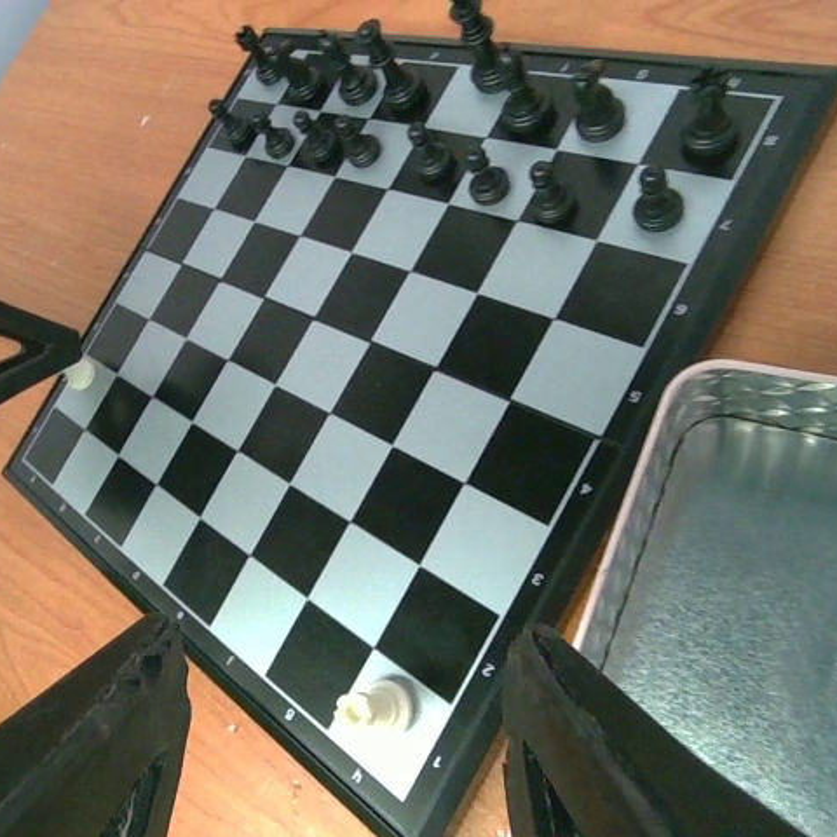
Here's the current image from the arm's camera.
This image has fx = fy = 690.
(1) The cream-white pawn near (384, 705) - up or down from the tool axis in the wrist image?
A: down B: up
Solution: A
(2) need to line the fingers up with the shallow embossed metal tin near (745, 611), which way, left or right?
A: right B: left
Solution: A
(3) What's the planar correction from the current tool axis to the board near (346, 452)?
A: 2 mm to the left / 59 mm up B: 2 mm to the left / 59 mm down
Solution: B
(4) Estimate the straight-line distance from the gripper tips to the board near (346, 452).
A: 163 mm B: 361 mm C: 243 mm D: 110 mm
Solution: A
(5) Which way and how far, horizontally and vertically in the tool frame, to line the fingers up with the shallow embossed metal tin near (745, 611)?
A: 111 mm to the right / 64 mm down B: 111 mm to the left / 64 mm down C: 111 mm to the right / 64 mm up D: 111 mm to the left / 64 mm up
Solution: A
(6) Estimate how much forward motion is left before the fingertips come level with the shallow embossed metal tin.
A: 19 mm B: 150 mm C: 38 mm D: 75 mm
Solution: D
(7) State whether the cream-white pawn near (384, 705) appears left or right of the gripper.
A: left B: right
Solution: B
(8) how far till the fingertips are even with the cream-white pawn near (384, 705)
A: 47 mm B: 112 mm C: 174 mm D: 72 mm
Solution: D
